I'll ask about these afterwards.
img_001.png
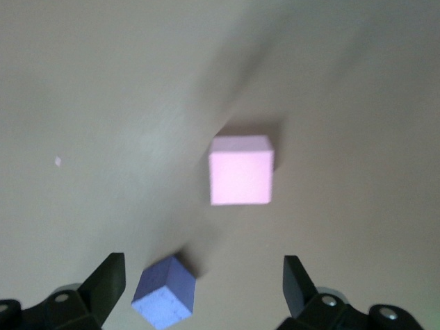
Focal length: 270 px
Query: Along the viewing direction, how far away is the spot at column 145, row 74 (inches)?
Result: 12 inches
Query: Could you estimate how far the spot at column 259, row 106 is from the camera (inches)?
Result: 12 inches
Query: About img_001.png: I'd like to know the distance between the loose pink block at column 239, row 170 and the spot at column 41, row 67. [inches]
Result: 10 inches
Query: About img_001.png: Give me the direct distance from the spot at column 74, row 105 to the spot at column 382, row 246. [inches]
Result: 18 inches
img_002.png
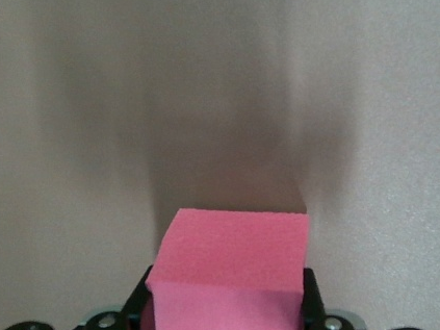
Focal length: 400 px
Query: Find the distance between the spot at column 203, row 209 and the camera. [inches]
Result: 7 inches
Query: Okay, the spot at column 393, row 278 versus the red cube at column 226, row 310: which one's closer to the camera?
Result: The red cube at column 226, row 310
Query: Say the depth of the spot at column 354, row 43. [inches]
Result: 6 inches
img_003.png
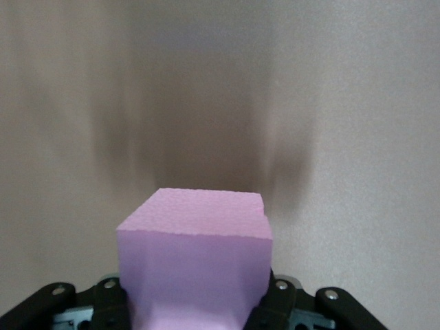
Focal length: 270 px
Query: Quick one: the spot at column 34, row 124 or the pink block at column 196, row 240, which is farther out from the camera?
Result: The spot at column 34, row 124
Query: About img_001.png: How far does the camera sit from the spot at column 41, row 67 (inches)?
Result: 12 inches
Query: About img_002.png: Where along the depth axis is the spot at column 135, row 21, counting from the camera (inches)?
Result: 7 inches
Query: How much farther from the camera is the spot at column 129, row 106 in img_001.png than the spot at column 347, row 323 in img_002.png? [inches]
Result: 8 inches
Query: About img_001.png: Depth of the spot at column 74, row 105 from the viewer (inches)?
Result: 13 inches
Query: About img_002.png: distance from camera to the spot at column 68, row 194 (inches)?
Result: 8 inches
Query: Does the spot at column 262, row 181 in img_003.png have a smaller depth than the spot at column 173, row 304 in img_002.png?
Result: Nope
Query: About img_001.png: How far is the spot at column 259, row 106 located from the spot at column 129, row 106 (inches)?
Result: 6 inches
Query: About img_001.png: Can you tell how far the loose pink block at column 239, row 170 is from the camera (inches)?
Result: 11 inches
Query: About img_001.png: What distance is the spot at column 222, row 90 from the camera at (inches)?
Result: 12 inches
